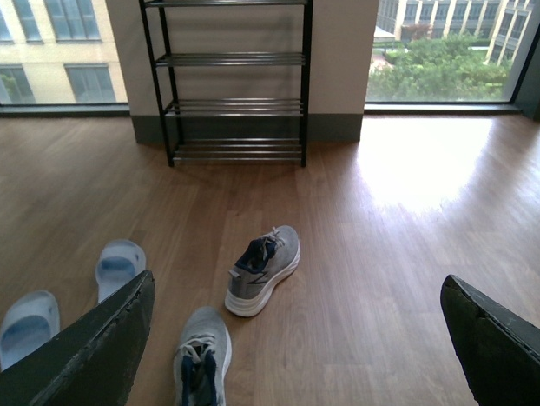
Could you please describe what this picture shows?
A pair of grey sneakers and a pair of light slippers lie on a wooden floor in front of a black metal rack between two windows, with dark gripper fingers at the lower edges.
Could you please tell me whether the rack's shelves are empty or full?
They look empty.
quick check: the sandals located at [26, 325] or the spot at [58, 196] closer to cam? Reply in plain English.
The sandals located at [26, 325], it seems.
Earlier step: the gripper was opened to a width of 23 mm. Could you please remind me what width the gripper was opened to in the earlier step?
The gripper was opened to 23 mm.
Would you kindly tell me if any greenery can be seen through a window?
Yes, on the right.
Roughly how much farther back than the spot at [158, 194] is the spot at [532, 29]? Reply in plain English.
Depth difference is 506 millimeters.
In terms of distance from the camera, does the spot at [1, 238] exceed the spot at [530, 32]? Reply YES or NO.
NO
